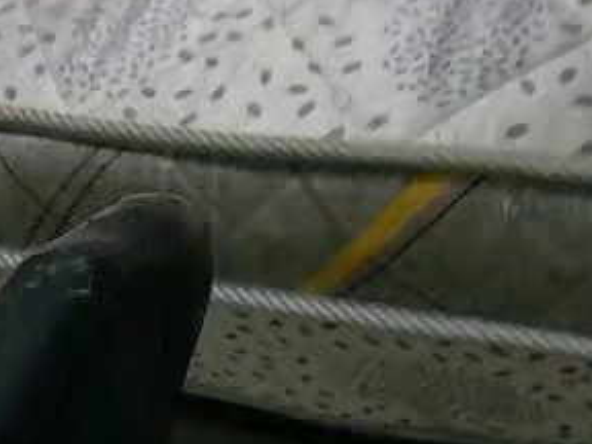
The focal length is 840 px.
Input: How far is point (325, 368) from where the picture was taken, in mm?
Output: 386 mm
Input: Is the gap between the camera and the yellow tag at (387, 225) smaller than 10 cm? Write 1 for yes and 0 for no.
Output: 0
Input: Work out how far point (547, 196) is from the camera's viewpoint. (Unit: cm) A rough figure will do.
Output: 27 cm
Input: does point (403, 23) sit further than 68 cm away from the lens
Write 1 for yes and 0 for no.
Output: 0
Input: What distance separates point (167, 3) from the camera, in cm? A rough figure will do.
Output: 38 cm
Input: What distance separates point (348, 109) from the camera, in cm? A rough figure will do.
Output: 31 cm
